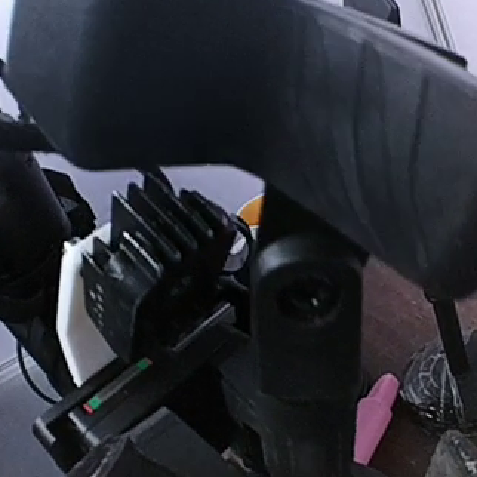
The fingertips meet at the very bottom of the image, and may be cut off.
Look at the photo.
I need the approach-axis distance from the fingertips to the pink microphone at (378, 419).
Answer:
21.2 cm
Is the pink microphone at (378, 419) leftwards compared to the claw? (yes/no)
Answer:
No
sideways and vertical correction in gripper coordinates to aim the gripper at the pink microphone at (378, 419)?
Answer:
8.4 cm to the right, 23.8 cm down
